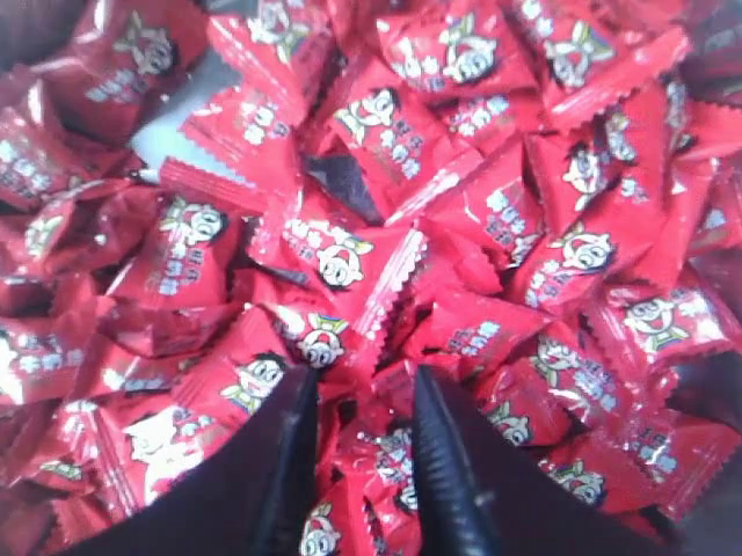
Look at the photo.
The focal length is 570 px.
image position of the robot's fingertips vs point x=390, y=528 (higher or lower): Higher.
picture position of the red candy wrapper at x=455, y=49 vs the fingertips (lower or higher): Higher.
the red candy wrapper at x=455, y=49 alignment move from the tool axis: Right by 1.9 cm, up by 7.0 cm.
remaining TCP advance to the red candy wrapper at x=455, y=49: 3.1 cm.
